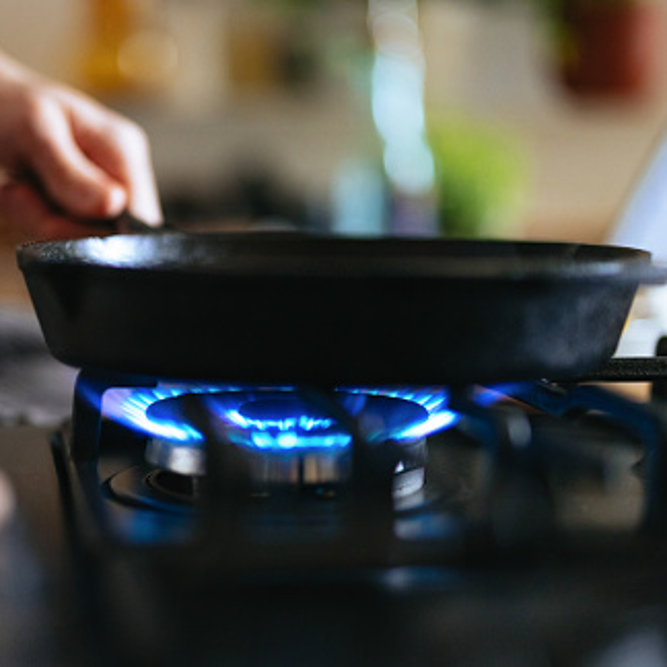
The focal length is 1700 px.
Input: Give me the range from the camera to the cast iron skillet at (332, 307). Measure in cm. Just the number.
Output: 61.9
